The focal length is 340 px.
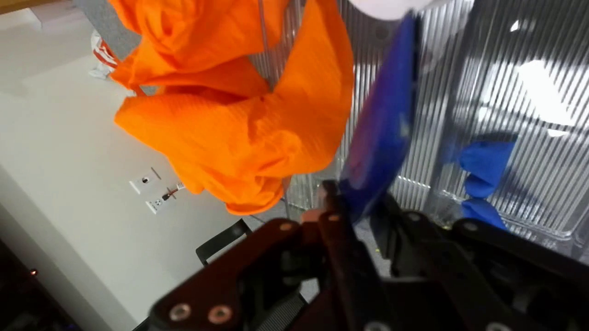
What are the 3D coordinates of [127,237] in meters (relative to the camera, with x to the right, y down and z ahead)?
(-0.873, 0.365, 1.774)

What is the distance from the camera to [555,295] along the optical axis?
9.6 centimetres

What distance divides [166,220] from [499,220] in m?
1.905

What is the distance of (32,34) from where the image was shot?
1640 millimetres

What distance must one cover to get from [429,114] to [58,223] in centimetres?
184.4

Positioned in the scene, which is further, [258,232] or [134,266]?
[134,266]

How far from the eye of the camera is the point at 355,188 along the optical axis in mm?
141

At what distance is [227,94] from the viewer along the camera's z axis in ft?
0.569

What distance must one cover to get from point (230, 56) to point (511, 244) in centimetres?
14.3

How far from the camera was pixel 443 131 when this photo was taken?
0.744 ft

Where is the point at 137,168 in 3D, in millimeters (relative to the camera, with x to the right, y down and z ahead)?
(-843, 2, 1818)

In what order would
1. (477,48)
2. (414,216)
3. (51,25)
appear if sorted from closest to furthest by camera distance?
1. (414,216)
2. (477,48)
3. (51,25)

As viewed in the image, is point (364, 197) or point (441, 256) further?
point (364, 197)

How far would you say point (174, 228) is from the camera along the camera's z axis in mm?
1927

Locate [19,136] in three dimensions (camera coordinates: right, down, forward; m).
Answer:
(-1.242, -0.142, 1.528)

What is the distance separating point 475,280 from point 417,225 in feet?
0.121

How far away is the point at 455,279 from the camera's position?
0.287 feet

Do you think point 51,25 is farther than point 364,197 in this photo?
Yes

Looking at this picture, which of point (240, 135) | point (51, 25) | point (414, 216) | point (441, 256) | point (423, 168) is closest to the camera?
point (441, 256)

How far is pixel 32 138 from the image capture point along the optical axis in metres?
1.558

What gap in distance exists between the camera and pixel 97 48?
5.844 feet

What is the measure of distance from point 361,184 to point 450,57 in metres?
0.113

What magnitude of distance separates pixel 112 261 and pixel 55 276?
24.0 cm
